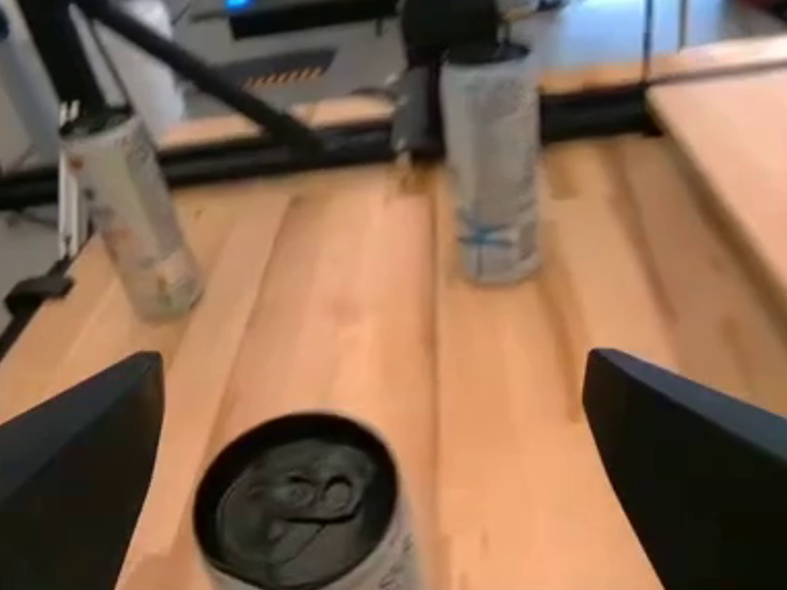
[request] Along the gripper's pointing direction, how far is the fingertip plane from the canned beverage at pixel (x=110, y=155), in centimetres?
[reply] Approx. 33.9 cm.
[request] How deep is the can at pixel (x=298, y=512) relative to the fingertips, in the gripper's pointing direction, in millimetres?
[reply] Approx. 39 mm.
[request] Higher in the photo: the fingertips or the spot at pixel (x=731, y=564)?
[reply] The fingertips.
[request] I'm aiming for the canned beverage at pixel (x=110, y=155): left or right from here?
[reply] Left.
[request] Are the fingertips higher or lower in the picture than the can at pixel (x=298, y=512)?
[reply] Higher.
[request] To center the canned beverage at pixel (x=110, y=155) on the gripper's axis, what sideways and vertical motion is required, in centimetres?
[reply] 14.8 cm left, 3.5 cm down.
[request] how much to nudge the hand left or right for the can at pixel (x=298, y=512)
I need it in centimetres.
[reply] 1.6 cm left.
